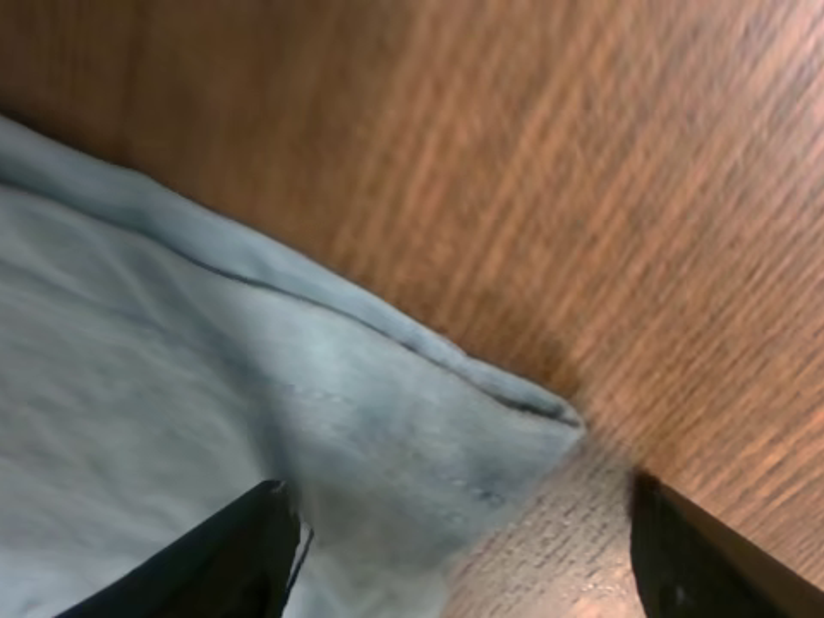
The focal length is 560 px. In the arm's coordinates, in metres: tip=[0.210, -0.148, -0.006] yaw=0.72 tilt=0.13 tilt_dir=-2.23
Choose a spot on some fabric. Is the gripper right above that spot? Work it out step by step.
Fabric: at (160, 366)
Going straight down, the gripper lands at: (461, 509)
Offset right in the picture ≈ -0.052 m
Offset up in the picture ≈ 0.023 m
Picture right, in the arm's axes = (cos(yaw), sin(yaw)) = (cos(0.72), sin(0.72)) = (0.752, 0.659)
Picture up, in the arm's axes = (-sin(yaw), cos(yaw)) = (-0.659, 0.752)
Move = offset right × picture right + offset up × picture up = -0.052 × (0.752, 0.659) + 0.023 × (-0.659, 0.752) = (-0.054, -0.017) m
Target = tip + move = (0.210, -0.148) + (-0.054, -0.017) = (0.156, -0.165) m
Length of the move = √((-0.054)² + (-0.017)²) = 0.057 m
Lined up (within 0.02 m)? 0.057 ≥ 0.02, so no
